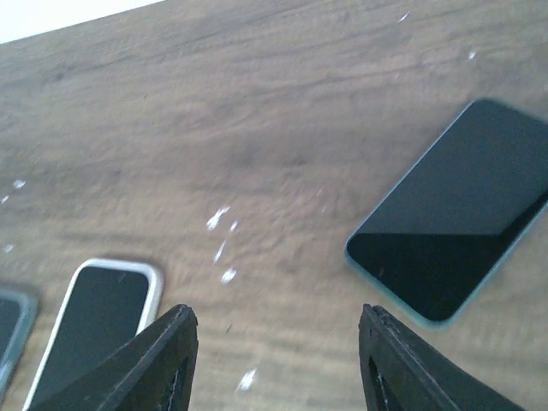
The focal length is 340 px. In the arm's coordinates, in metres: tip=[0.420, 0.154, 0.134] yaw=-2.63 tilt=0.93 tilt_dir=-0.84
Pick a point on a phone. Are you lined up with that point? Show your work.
Phone: pixel (434, 240)
Spot straight below the gripper: (333, 348)
Offset right in the picture ≈ 0.064 m
Offset up in the picture ≈ 0.057 m
Picture right, in the arm's axes = (cos(yaw), sin(yaw)) = (cos(-2.63), sin(-2.63)) = (-0.872, -0.490)
Picture up, in the arm's axes = (-sin(yaw), cos(yaw)) = (0.490, -0.872)
Move = offset right * picture right + offset up * picture up = 0.064 * (-0.872, -0.490) + 0.057 * (0.490, -0.872) = (-0.028, -0.081) m
Goal = tip + move = (0.420, 0.154) + (-0.028, -0.081) = (0.392, 0.073) m
Distance to move = sqrt((-0.028)^2 + (-0.081)^2) = 0.086 m
Lined up (within 0.02 m)? 0.086 >= 0.02, so no
